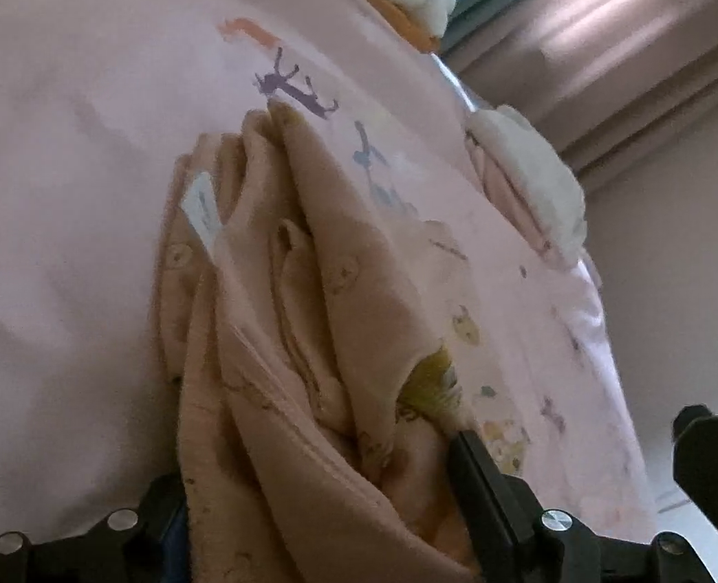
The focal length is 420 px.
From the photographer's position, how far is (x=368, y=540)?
8.1cm

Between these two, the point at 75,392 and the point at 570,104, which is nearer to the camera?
the point at 75,392

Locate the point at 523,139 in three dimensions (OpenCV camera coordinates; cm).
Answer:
(28.0, -26.4, 66.1)

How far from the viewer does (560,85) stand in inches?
52.41

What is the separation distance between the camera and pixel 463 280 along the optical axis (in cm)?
24.3

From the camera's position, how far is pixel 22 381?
0.243 ft

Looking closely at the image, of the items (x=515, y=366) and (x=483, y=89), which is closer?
(x=515, y=366)

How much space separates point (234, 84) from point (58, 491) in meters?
0.26

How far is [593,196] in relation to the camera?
65.25 inches

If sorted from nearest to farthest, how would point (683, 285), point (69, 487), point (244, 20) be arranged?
point (69, 487) → point (244, 20) → point (683, 285)

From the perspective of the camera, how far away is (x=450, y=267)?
24.2cm

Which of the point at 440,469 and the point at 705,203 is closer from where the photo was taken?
the point at 440,469

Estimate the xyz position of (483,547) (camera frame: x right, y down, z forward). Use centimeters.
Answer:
(2.8, 5.5, 7.8)

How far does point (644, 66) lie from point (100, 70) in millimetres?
1822

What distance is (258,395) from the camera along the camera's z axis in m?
0.09

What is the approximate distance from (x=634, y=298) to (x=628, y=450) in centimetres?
92.8

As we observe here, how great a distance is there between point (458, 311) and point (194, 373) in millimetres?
153

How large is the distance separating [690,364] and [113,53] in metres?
1.56

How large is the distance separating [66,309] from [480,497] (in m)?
0.11

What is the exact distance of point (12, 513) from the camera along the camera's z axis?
0.06 metres

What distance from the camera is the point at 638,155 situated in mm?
1462

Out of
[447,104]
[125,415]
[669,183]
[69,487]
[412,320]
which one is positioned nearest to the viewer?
[69,487]

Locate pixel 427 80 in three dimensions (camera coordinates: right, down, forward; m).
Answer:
(0.106, -0.328, 0.601)
